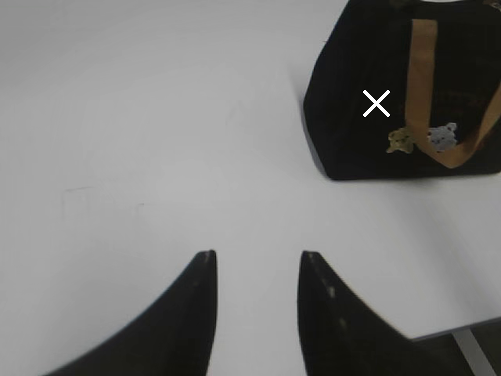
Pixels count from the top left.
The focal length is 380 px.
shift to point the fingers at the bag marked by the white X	10 cm to the right, then 2 cm up.
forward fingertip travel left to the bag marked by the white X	22 cm.
